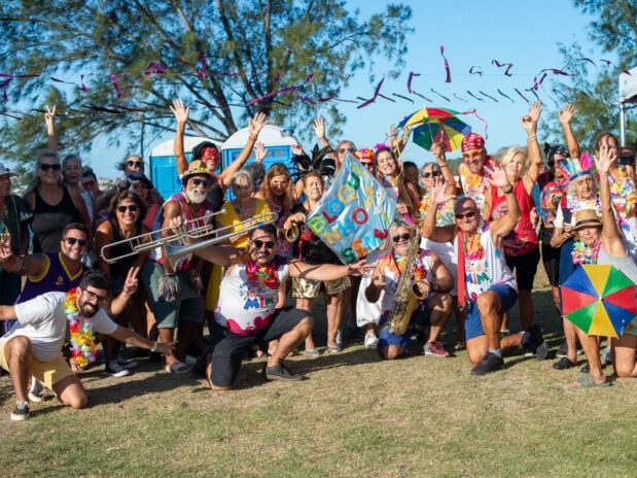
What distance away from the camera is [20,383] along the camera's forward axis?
5.86 metres

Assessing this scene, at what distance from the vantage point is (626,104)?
39.3 feet

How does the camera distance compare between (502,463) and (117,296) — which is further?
(117,296)

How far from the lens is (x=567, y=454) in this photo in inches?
180

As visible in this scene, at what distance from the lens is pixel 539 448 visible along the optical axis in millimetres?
4708

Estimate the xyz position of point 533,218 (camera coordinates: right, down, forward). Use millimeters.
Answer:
(2046, -191, 7773)

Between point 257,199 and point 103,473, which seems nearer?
point 103,473

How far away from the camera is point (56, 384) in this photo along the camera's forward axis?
608 cm

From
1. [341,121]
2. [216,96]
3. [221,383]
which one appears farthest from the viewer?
[216,96]

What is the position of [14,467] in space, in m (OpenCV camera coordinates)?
(-1.76, 1.32, 4.79)

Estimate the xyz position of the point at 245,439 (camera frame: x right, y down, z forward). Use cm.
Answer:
(-46, 125, 515)

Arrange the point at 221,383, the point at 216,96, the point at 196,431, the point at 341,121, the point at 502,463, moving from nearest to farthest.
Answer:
the point at 502,463 < the point at 196,431 < the point at 221,383 < the point at 341,121 < the point at 216,96

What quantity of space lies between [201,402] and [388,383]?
1.47m

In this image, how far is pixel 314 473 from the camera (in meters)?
4.48

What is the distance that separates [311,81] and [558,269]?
39.7ft

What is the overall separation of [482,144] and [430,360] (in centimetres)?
207

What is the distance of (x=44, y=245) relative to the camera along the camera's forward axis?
279 inches

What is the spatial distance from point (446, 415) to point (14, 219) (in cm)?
396

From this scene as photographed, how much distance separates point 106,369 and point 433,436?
337cm

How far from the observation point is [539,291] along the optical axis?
1169cm

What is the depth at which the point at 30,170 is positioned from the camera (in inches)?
826

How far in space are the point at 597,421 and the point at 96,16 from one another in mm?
18905

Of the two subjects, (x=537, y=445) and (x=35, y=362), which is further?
(x=35, y=362)
